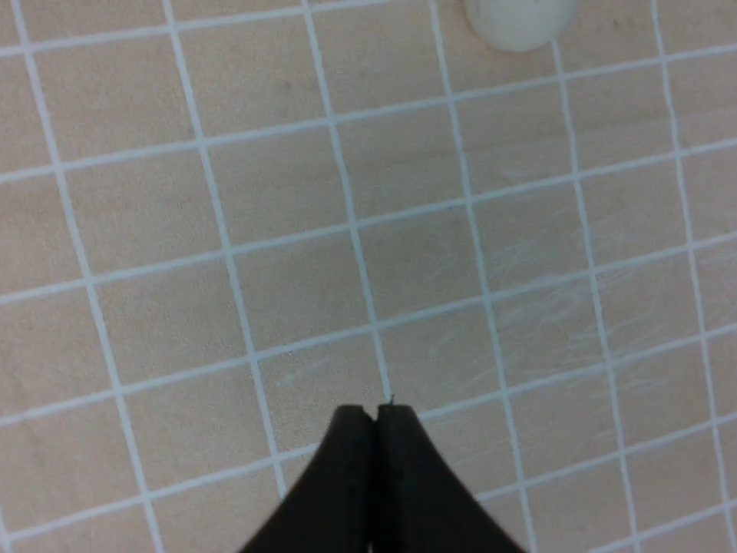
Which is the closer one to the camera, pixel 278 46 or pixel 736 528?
pixel 278 46

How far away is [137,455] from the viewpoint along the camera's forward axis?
0.798 ft

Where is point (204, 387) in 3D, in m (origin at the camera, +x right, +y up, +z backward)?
(-0.059, -0.040, -0.248)

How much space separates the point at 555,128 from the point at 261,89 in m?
0.117

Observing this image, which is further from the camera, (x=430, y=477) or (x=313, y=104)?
(x=313, y=104)

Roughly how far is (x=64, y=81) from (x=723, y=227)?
10.58 inches

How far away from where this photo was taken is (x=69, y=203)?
0.762 feet

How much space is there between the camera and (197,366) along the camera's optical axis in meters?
0.247

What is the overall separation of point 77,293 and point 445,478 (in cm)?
18.2

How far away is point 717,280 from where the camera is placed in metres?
0.305

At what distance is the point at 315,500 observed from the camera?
8.4cm

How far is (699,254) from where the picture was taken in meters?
0.302

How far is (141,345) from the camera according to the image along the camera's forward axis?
0.241 metres

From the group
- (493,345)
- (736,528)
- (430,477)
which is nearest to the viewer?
(430,477)

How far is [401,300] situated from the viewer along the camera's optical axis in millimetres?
266

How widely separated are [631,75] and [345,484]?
0.252 metres

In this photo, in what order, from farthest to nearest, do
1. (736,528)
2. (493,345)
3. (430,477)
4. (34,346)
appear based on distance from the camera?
(736,528)
(493,345)
(34,346)
(430,477)

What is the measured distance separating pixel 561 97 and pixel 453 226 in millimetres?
69

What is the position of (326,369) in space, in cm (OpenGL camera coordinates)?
(-1.6, -3.5, -26.0)

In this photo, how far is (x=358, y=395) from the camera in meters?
0.264

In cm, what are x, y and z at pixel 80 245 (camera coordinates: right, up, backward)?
(-9.7, 1.1, -23.4)

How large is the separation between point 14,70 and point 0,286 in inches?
2.78

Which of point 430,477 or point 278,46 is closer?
point 430,477
